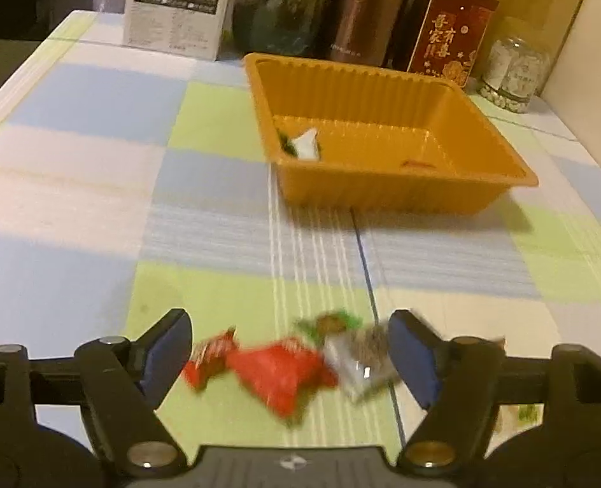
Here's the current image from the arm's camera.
Prompt: I want to know how far the red tin seen at [454, 36] is from the spot at [522, 238]. Tell me briefly.
Response: Approximately 34.8 cm.

Prompt: How far off is the brown canister seen at [372, 1] from whoever took this picture? Tell me briefly.
Response: Maybe 58.7 cm.

Prompt: distance from camera to the red tin seen at [454, 36]? Tell me briefly.
Response: It's roughly 63.7 cm from the lens.

Prompt: I want the one farther from the camera, the white-and-green wrapped snack seen at [302, 144] or the red packet seen at [279, 370]. Tell me briefly.
Response: The white-and-green wrapped snack.

Prompt: How much further from the lens than the spot at [95, 248] is the spot at [339, 17]? Tell me briefly.
Response: The spot at [339, 17] is farther by 28.3 cm.

